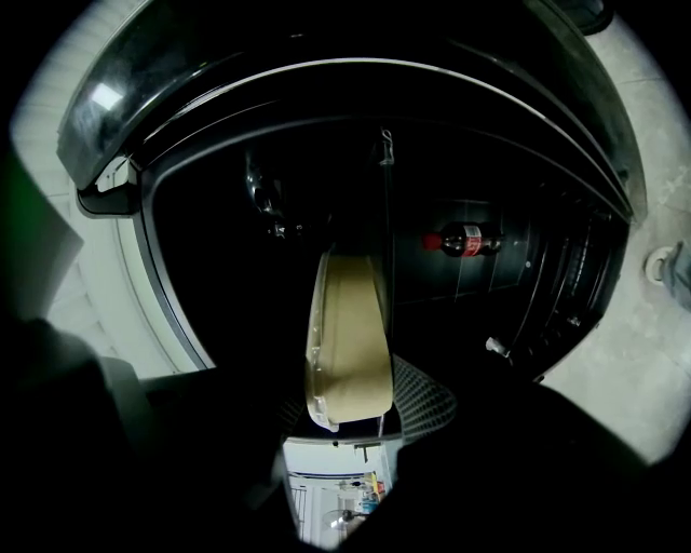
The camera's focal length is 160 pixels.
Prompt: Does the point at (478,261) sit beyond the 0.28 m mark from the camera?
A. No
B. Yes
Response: B

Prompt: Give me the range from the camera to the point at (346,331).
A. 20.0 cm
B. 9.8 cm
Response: B

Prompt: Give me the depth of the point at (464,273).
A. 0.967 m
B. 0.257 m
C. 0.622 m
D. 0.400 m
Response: D

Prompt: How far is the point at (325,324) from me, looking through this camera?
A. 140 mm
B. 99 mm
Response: B

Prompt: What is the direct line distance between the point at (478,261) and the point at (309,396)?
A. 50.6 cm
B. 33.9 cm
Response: A

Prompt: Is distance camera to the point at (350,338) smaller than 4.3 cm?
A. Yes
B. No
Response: B

